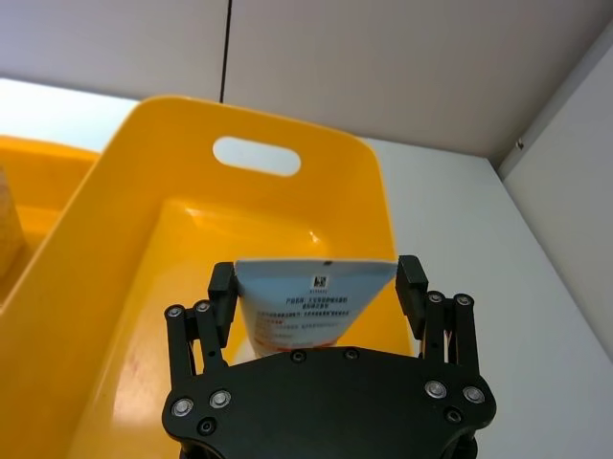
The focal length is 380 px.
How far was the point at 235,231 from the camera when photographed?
1.235ft

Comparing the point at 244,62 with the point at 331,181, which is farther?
the point at 244,62

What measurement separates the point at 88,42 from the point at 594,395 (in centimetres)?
66.1

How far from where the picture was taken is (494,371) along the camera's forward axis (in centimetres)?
35.6

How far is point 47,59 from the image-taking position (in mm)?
439

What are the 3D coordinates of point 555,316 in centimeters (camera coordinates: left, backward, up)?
(-28.3, -42.7, -10.1)

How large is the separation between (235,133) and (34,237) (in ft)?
0.634

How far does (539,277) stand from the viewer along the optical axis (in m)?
0.461

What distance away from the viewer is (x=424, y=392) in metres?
0.105

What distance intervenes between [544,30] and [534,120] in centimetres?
13.4

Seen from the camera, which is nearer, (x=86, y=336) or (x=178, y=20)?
(x=86, y=336)

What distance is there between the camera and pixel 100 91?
0.473m

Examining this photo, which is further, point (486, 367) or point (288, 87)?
point (288, 87)

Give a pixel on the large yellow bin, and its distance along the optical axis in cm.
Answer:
(114,192), 25.9 cm

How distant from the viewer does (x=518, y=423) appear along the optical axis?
0.330 m

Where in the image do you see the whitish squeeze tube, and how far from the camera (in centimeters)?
(314,311), 16.9 centimeters

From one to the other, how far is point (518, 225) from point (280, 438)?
519mm

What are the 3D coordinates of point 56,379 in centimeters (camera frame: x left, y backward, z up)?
(14.1, -20.8, -8.5)

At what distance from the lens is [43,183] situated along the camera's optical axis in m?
0.324
